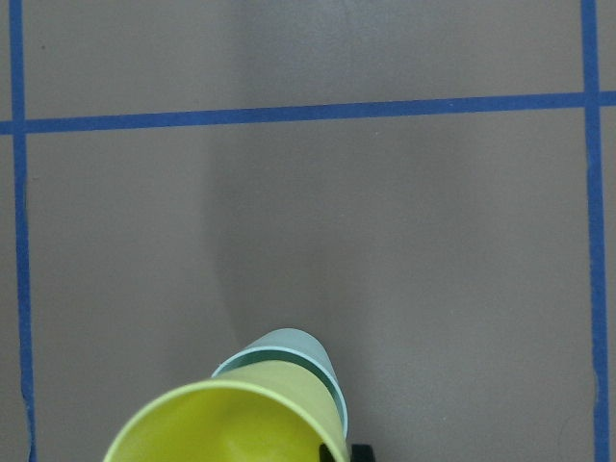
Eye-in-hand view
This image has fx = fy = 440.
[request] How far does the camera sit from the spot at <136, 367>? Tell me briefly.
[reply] About 12.6 inches from the camera.
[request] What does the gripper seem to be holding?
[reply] A yellow cup
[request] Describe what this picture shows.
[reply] A yellow cup close to the camera partly covers a pale blue-green cup, above a grey surface marked with blue lines.
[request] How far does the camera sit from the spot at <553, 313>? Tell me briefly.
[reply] 11.9 inches or so.
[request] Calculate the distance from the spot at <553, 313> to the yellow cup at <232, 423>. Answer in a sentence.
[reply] That's roughly 8.9 inches.
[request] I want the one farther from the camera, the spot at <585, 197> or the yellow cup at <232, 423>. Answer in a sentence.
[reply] The spot at <585, 197> is the more distant one.
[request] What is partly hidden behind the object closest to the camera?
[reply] A pale blue-green cup
